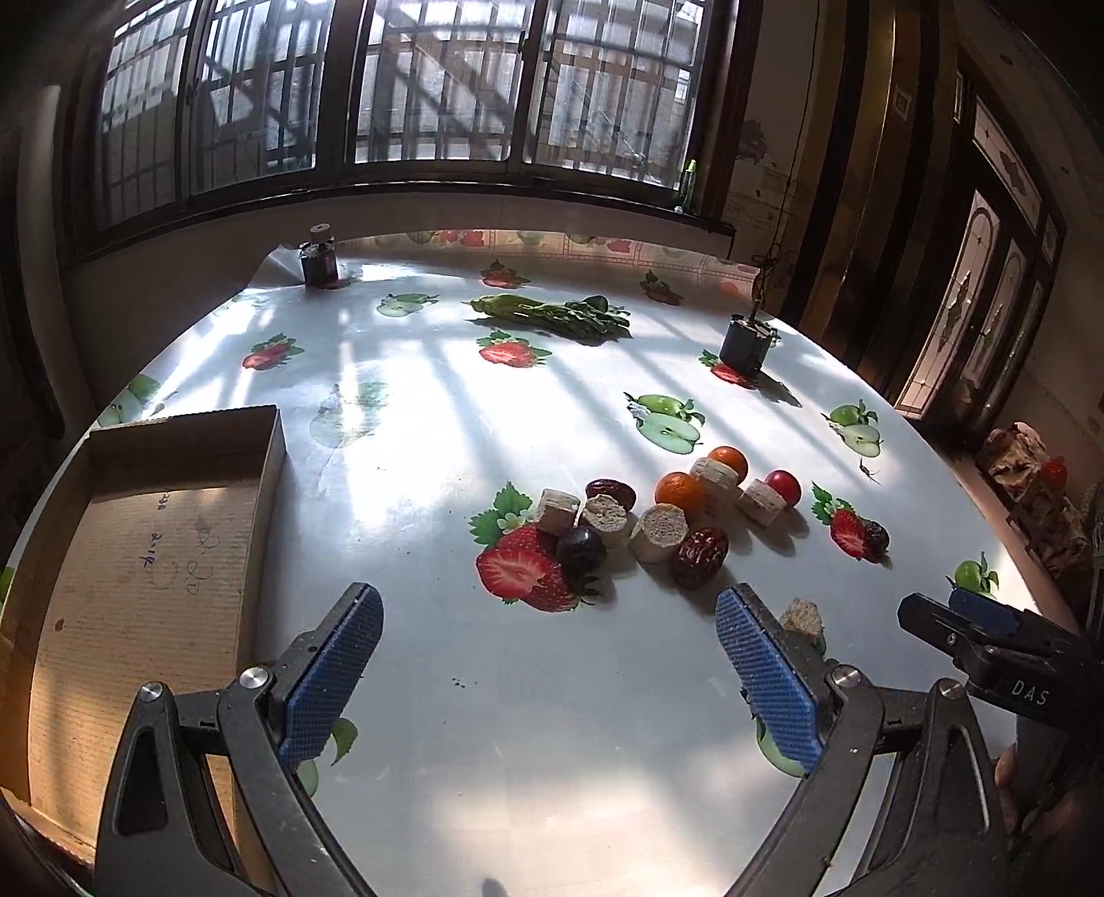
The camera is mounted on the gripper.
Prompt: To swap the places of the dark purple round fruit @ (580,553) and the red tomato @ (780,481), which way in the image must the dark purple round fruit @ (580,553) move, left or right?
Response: Right

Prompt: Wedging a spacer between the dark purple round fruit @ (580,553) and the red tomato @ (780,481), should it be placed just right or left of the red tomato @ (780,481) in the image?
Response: Left

